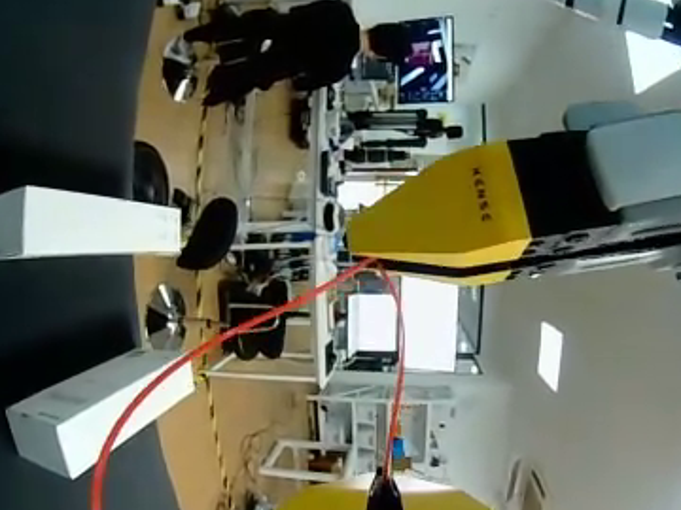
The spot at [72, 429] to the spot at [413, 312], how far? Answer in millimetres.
The real-world distance between the spot at [72, 429] and the spot at [413, 312] is approximately 2154 millimetres.

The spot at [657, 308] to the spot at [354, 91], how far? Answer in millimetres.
The real-world distance between the spot at [657, 308] and the spot at [354, 91] is approximately 3902 millimetres.

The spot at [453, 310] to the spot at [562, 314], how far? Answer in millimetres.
The real-world distance between the spot at [453, 310] and the spot at [562, 314] is approximately 1684 millimetres.

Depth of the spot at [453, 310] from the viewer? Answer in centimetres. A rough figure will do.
Seen from the camera, the spot at [453, 310] lies at a depth of 225 centimetres.

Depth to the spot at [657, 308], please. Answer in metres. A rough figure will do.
From where the picture was taken, the spot at [657, 308] is about 1.74 metres away.

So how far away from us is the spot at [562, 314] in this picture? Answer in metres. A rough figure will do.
Relative to the camera, the spot at [562, 314] sits at a depth of 3.21 metres.

